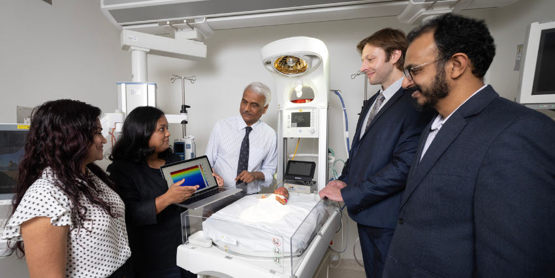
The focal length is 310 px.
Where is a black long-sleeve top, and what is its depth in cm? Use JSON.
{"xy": [144, 216], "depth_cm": 127.0}
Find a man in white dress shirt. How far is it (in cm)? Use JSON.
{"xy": [245, 143], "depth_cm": 196.3}
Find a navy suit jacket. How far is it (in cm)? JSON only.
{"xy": [381, 161], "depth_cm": 124.1}
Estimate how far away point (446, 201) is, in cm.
84.9
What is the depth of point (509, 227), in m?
0.743
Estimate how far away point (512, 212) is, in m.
0.743
